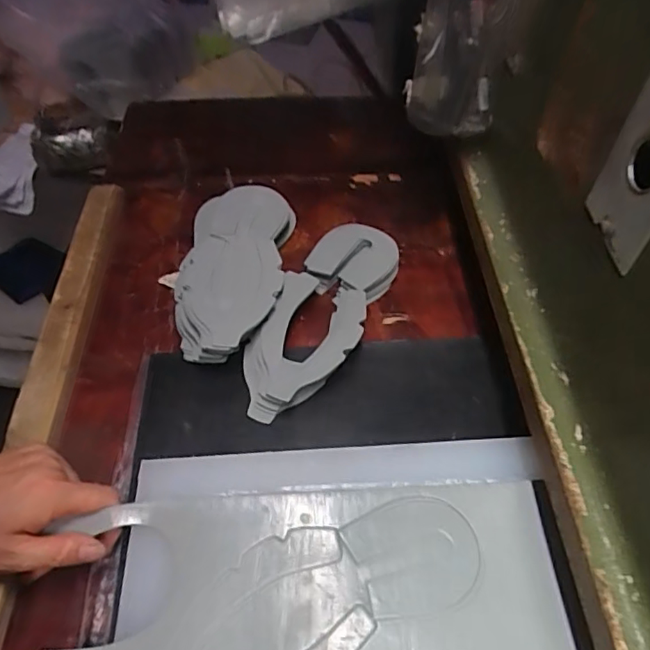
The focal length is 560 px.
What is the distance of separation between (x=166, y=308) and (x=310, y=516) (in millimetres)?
246

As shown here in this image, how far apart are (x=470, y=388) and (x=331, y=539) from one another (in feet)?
0.57

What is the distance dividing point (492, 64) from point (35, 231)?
1.21 m

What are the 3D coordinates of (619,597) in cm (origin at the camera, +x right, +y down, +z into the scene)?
(15.2, 14.1, 29.2)

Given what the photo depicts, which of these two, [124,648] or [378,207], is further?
[378,207]

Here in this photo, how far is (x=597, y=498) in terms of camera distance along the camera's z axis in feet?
1.06

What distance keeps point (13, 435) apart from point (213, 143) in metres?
0.42

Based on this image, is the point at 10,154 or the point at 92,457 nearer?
the point at 92,457

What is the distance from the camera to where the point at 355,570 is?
1.172ft

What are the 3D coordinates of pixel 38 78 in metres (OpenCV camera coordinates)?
(-0.513, -0.441, 0.984)

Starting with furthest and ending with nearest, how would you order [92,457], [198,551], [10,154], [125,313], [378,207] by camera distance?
[10,154], [378,207], [125,313], [92,457], [198,551]

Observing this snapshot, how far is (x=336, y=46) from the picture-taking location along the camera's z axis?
0.87 m

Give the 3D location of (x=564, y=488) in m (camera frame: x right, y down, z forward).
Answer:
(0.141, 0.096, 0.331)

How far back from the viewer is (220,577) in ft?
1.16

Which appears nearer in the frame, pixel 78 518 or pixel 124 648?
pixel 124 648

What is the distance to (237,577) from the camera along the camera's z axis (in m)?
0.35

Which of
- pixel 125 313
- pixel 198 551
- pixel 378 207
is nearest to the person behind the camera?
pixel 198 551

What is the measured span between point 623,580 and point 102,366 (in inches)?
16.07

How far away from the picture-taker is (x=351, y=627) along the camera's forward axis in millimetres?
338

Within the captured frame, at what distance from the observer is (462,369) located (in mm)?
478

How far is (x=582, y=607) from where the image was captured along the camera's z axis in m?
0.30

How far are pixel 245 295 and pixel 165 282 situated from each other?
113mm

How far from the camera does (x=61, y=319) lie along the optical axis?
484 millimetres
